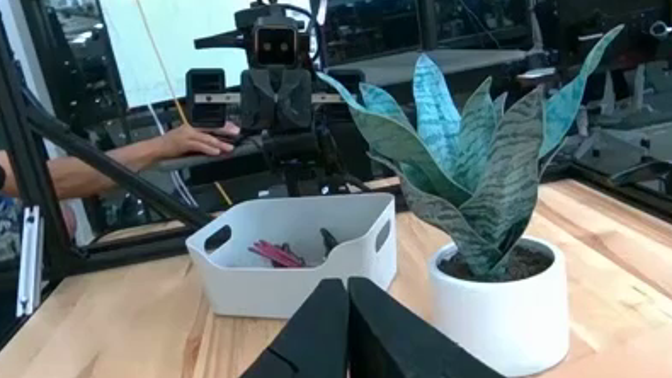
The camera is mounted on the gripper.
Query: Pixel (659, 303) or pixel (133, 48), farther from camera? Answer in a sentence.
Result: My answer is pixel (133, 48).
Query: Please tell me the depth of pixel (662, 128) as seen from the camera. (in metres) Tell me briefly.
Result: 3.60 metres.
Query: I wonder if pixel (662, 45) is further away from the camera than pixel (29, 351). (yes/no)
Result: yes
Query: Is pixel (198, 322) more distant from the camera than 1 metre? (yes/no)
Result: no
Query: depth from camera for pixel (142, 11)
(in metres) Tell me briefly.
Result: Roughly 3.14 metres from the viewpoint.
